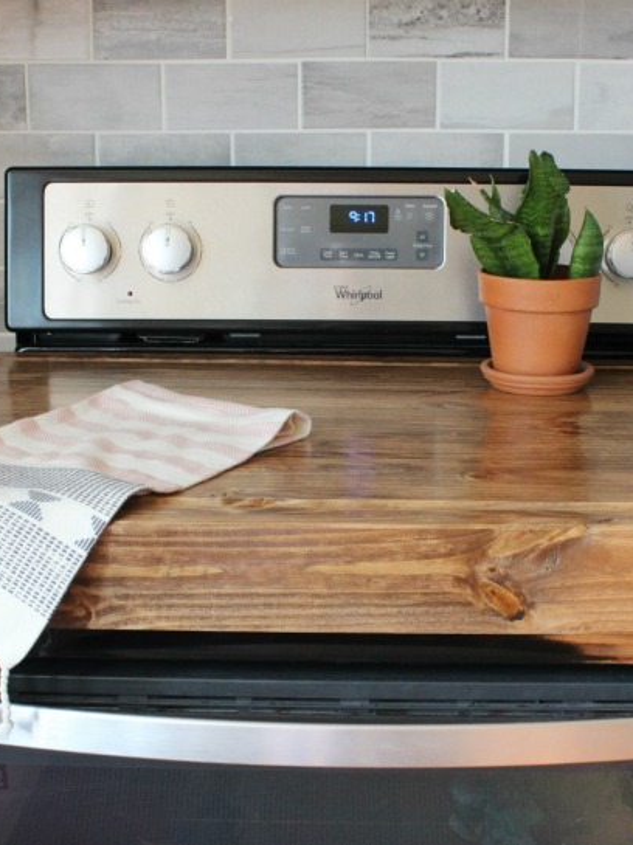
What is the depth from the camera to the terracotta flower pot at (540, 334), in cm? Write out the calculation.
Edge pixels: (539, 280), (539, 395)
Actual size across the line of sight ~ 10.5 cm
Apparent size = 395 - 280 = 115 px
Focal length ~ 1190 px
Distance from the camera = focal length * actual size / apparent size = 1190 * 10.5 / 115 = 108.7 cm
